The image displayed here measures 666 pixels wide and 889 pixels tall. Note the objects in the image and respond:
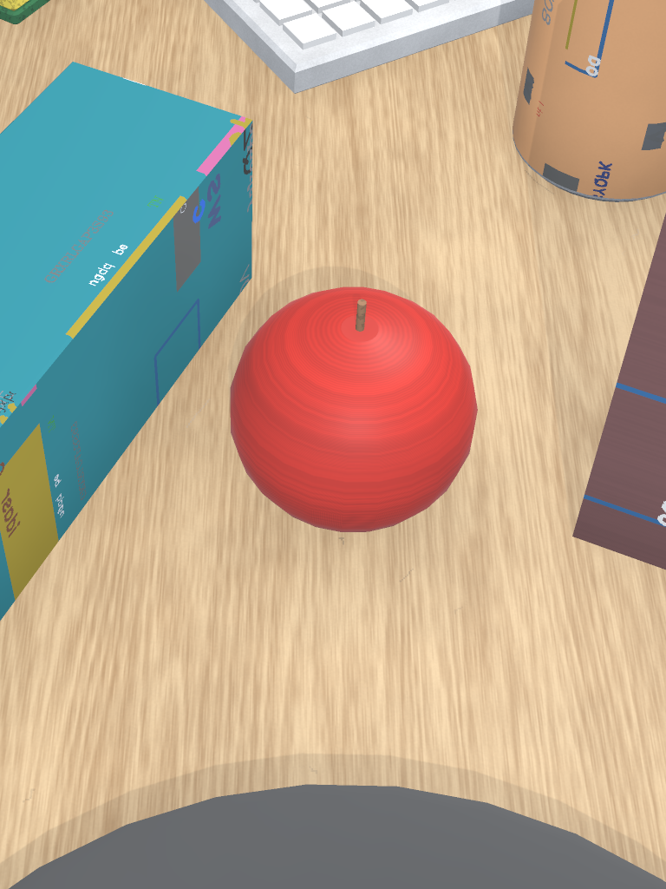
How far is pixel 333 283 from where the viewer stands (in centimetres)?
51.9

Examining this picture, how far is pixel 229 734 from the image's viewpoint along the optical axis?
0.399m

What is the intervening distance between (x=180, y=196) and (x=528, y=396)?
0.447ft

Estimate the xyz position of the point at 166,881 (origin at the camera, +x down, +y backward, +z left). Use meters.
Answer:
(0.108, -0.356, 0.041)

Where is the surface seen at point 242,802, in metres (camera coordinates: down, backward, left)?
(0.091, -0.368, 0.023)

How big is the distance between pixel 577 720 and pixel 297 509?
0.100 m

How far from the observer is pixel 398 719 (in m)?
0.405

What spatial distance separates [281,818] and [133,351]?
15.1cm

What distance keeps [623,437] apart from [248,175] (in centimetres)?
15.7

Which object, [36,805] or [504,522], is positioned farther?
[504,522]

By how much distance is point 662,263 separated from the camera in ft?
1.181

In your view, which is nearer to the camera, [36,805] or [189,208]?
[36,805]

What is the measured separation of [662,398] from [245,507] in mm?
135

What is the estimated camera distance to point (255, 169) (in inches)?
21.96

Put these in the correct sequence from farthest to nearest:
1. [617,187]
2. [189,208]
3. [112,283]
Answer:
[617,187] → [189,208] → [112,283]

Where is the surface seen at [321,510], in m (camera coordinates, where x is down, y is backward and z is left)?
(0.019, -0.413, 0.003)

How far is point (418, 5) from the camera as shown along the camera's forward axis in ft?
1.989

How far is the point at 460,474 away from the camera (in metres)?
0.464

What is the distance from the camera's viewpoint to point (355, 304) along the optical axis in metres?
0.415

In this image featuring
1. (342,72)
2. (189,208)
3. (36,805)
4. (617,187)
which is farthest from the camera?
(342,72)

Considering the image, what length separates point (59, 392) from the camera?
40.2 centimetres

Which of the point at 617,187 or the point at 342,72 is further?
the point at 342,72

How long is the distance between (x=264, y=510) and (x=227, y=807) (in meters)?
0.110
